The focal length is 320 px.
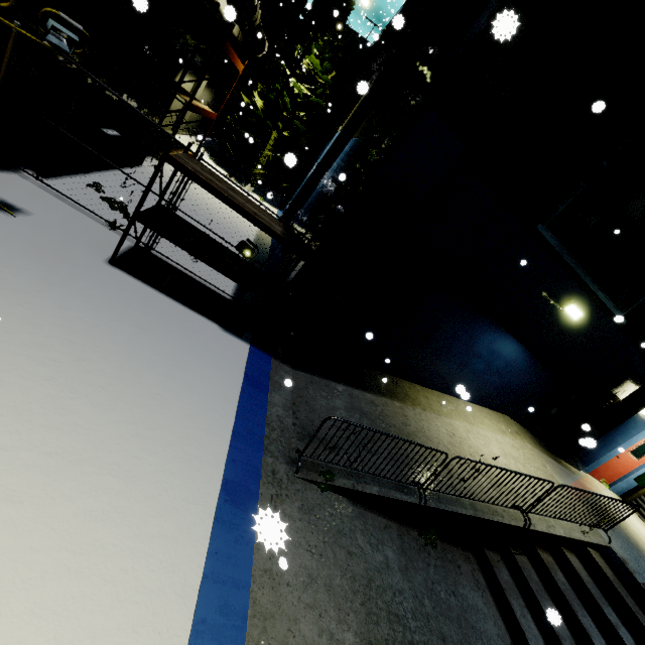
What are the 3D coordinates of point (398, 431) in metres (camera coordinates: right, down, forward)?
(1.51, 2.17, 6.40)

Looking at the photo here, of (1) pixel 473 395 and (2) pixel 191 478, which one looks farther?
(1) pixel 473 395

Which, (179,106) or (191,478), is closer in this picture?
(191,478)

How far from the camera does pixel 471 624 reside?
14.9ft

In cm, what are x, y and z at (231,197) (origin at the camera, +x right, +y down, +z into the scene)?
(-148, -204, 525)

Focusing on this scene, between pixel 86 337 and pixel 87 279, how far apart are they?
1.24 meters

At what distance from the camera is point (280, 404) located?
5492mm

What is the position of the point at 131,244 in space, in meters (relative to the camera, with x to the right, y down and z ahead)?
(-3.73, -1.53, 6.30)

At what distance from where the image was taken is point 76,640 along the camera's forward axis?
85.7 inches

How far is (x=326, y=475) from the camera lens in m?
4.68

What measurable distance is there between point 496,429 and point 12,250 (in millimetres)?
10194

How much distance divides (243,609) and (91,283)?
180 inches

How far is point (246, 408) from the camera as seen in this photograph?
16.0ft

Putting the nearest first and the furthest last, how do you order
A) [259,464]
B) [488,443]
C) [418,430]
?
[259,464]
[418,430]
[488,443]

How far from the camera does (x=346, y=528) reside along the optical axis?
4.39m

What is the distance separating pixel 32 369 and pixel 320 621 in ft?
12.8

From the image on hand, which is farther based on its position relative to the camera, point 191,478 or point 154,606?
point 191,478

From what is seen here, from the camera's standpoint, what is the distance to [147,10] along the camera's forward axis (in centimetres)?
898

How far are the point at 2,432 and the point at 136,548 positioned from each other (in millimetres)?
1516

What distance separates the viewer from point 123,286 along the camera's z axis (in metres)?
5.19

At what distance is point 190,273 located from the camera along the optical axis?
22.7 feet

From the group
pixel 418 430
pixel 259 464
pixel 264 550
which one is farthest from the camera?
pixel 418 430

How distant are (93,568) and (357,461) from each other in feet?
11.9
